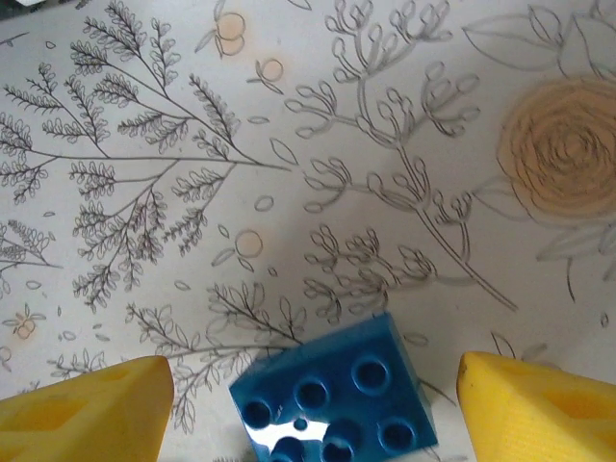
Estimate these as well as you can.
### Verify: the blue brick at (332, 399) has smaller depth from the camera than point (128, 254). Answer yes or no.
Yes

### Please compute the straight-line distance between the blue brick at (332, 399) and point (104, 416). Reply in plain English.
approx 5.3 cm

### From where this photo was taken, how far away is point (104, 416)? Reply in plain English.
Its depth is about 6.5 cm.

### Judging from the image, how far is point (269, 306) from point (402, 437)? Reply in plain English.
5.3 cm or so.

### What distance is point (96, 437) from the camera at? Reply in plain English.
Estimated at 6.3 cm.

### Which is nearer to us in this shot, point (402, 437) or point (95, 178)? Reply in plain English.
Pretty sure it's point (402, 437).

